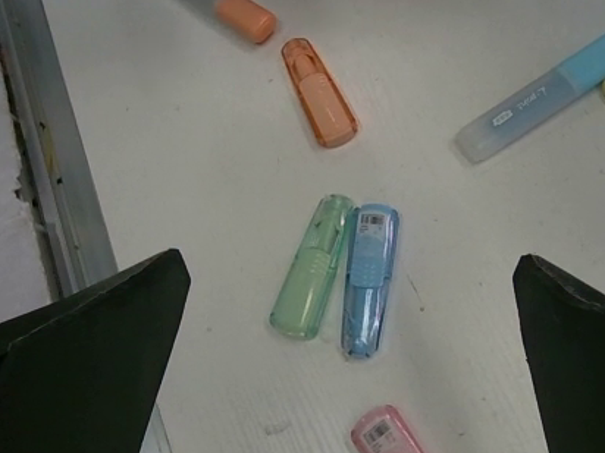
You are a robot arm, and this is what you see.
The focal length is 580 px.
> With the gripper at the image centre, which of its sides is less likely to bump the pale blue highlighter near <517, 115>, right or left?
Left.
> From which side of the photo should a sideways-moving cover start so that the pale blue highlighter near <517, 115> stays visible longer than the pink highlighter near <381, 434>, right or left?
Left.
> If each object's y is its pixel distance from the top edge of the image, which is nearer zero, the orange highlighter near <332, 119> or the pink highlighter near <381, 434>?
The orange highlighter.
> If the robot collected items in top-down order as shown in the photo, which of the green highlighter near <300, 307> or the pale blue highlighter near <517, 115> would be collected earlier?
The pale blue highlighter.
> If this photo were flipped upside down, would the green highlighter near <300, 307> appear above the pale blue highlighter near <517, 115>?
Yes.
